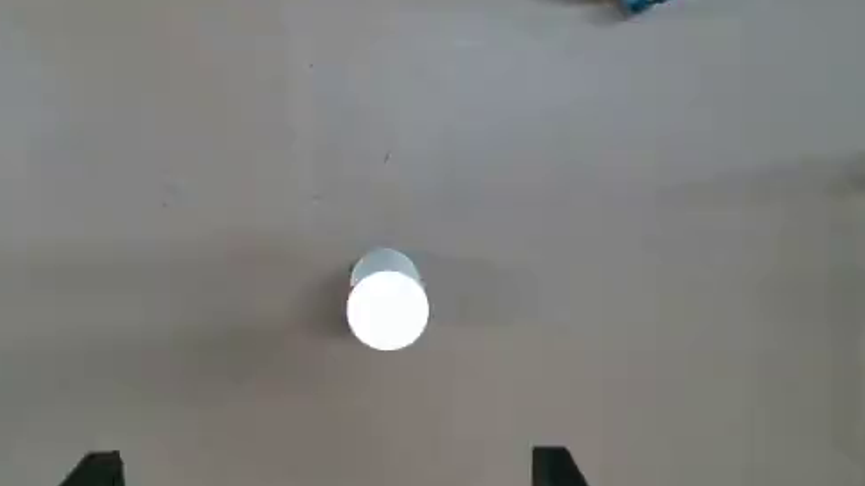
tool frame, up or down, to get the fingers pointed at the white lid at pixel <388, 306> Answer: Down
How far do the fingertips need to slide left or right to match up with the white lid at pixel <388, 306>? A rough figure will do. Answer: Right 2 cm
